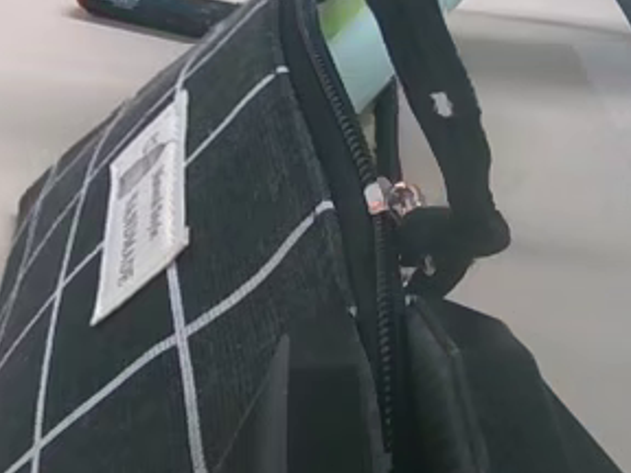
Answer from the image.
Prompt: Give me the range from the camera to the red marker located at column 152, row 3. Give it in cm.
Response: 40.3 centimeters

Prompt: Depth reading at the point at column 16, row 373? Give it in cm.
Response: 19.4 centimeters

Prompt: how far away is the point at column 239, row 279 from the camera in this shot
Give it in cm.
Response: 14.3 centimeters

